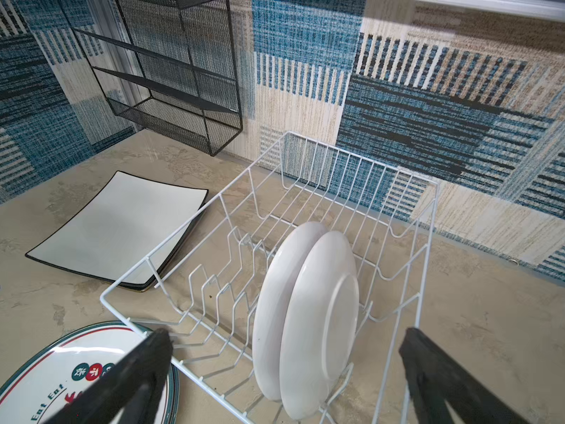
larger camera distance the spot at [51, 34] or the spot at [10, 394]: The spot at [51, 34].
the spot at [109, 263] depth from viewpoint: 0.391 m.
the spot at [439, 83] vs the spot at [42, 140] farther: The spot at [42, 140].
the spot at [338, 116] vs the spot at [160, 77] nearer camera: The spot at [338, 116].
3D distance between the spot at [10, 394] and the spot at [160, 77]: 0.652 m.
